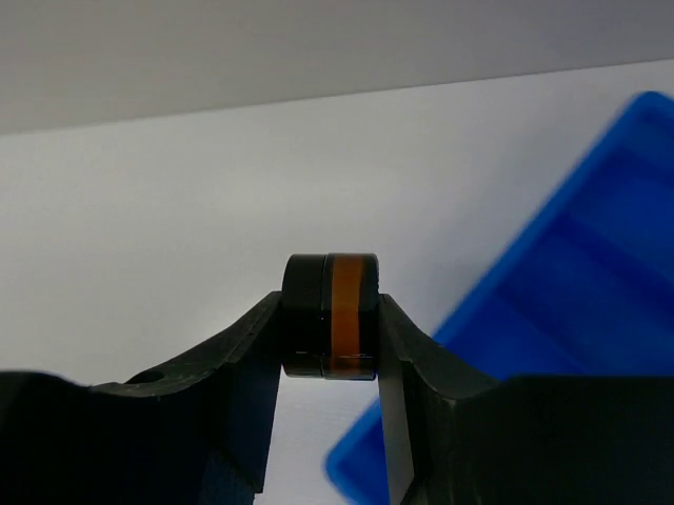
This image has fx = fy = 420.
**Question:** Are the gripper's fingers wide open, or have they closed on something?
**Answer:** They have closed on something and are gripping it.

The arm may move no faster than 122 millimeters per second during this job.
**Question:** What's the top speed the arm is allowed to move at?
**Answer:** The arm's top speed is 122 millimeters per second.

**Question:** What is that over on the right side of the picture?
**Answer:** A blue bin

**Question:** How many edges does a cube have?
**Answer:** A cube has 12 edges.

**Question:** Between the tabletop at x=158, y=210 and the blue bin at x=590, y=316, which is nearer the lens? Tell me briefly.
**Answer:** The closer one is the blue bin.

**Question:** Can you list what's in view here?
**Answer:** Gripper fingers, a black and orange object, a blue bin, a white surface

